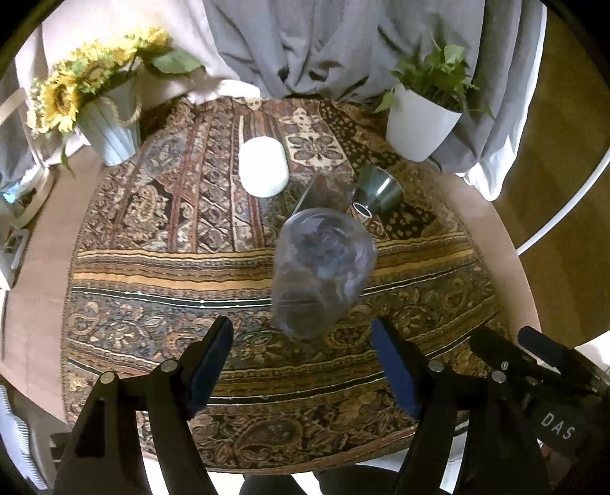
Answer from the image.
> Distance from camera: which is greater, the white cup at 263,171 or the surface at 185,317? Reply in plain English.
The white cup at 263,171.
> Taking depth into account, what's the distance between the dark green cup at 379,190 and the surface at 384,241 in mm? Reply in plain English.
~69 millimeters
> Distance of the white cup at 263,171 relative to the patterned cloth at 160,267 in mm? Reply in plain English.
Somewhere around 174 millimeters.
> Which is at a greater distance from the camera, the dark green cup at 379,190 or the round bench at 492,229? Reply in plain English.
Farther: the round bench
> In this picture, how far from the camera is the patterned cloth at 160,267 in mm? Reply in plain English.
Somewhere near 252 millimeters.
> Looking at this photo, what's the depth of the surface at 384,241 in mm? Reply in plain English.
311 millimeters or so.
